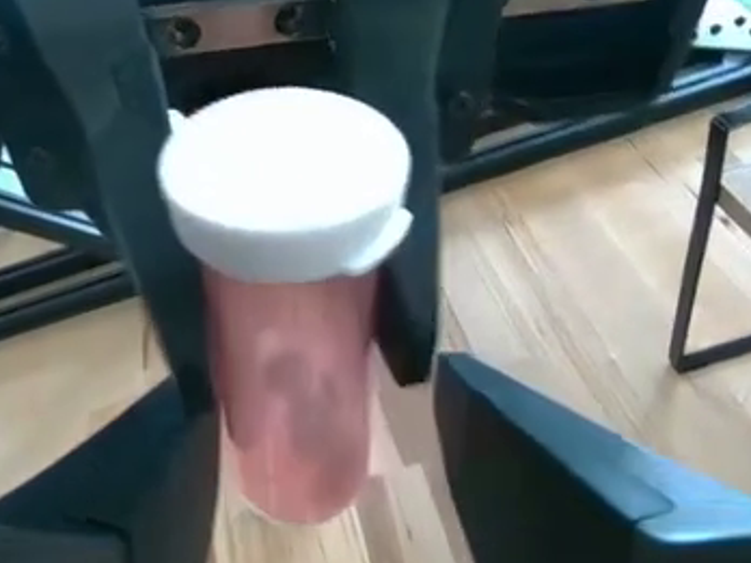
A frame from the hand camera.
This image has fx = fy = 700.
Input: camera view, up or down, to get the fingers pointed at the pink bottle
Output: Up.
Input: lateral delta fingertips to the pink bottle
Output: 9mm to the left.
